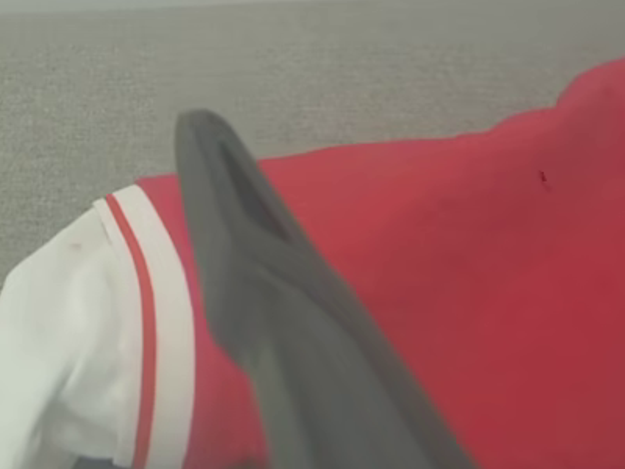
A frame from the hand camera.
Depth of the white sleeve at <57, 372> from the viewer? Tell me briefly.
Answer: Looks like 19.0cm.
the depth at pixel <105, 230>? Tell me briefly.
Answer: The camera is 22.6cm from pixel <105, 230>.
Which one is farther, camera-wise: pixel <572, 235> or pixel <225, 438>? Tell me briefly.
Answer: Pixel <572, 235> is farther.
